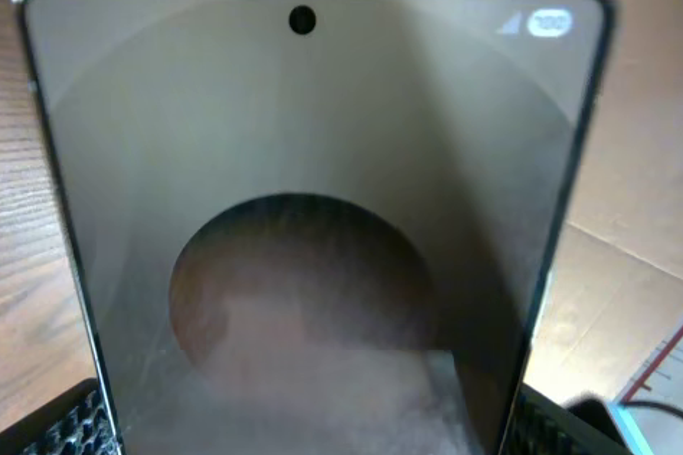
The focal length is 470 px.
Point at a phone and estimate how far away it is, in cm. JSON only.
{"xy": [314, 134], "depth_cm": 6.6}
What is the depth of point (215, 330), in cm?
8.2
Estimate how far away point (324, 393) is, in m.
0.086
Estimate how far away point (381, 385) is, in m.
0.085
